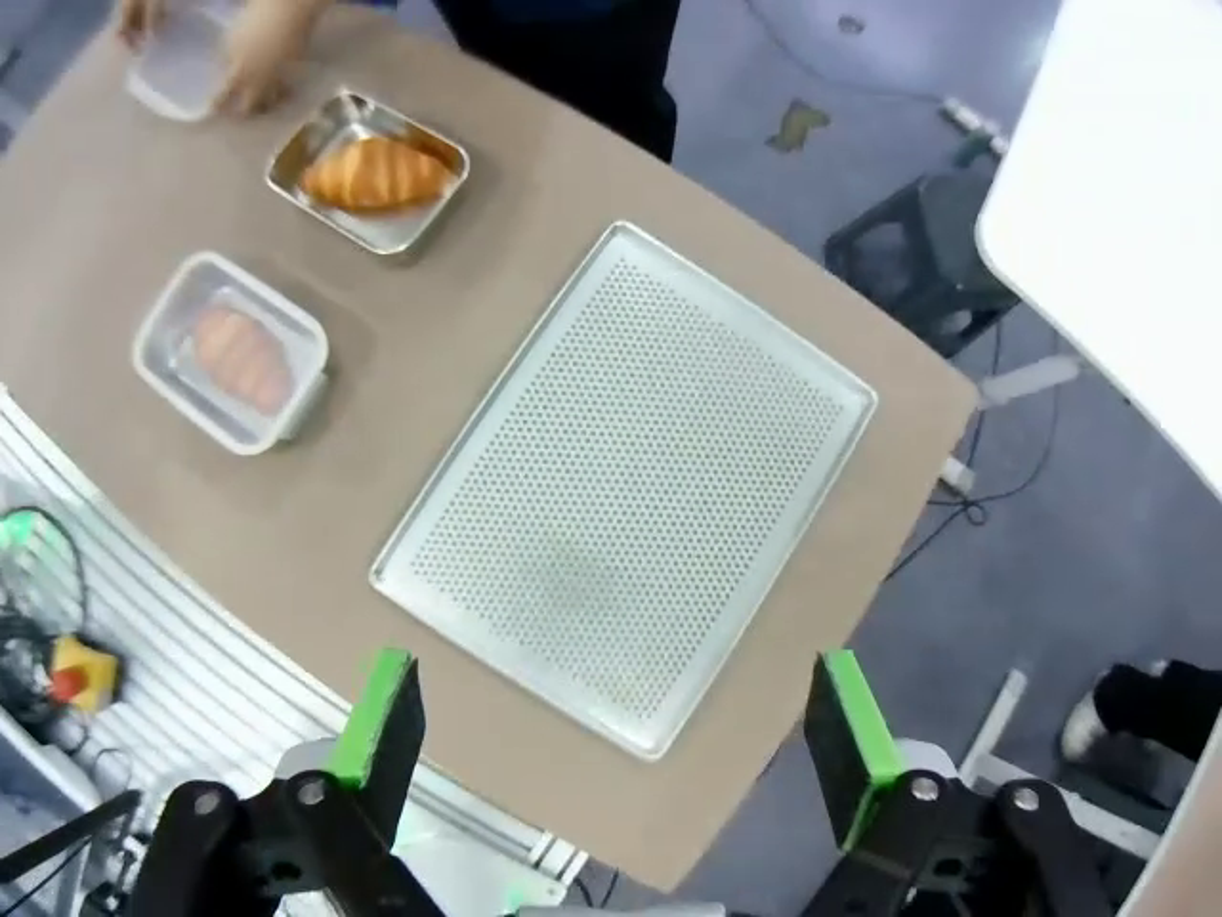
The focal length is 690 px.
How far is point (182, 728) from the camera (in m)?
0.693
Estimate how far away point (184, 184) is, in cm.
60.8
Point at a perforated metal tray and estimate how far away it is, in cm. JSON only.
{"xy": [608, 520], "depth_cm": 61.1}
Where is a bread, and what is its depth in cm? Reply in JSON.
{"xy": [239, 354], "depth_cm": 55.8}
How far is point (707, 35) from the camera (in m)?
1.641
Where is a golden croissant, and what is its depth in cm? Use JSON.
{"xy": [379, 172], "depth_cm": 57.8}
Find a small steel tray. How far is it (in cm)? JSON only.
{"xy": [350, 115], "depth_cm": 60.5}
